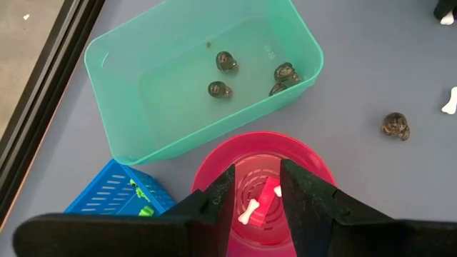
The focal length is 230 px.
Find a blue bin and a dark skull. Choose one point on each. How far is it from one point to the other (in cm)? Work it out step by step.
Blue bin: at (117, 196), depth ≈ 23.3 cm
Dark skull: at (395, 125), depth ≈ 20.1 cm
Gap in the image plane ≈ 26.9 cm
Depth gap = 23.3 − 20.1 = 3.2 cm
Straight-line distance = √(gap in the image plane² + depth gap²) = √(26.9² + 3.2²) = 27.1 cm
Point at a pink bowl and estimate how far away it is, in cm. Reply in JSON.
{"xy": [313, 160], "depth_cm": 18.4}
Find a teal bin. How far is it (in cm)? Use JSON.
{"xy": [128, 100], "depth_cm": 24.7}
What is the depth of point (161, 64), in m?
0.271
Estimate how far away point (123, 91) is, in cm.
24.5
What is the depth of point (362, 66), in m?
0.226
